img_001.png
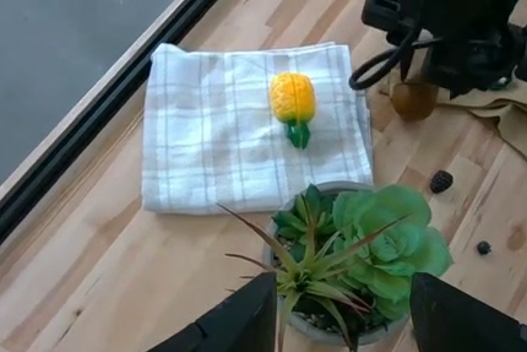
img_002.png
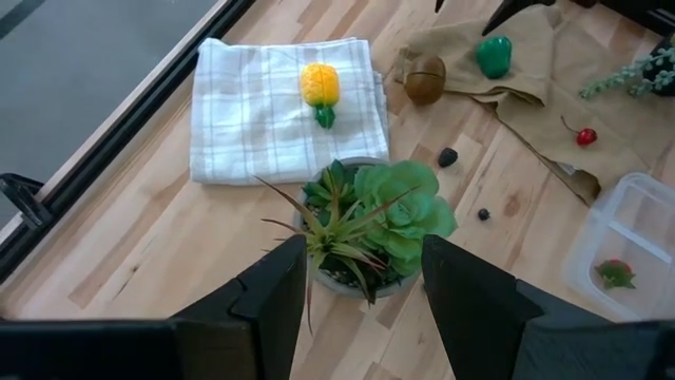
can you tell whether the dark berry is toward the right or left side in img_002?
Right

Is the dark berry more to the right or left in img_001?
Right

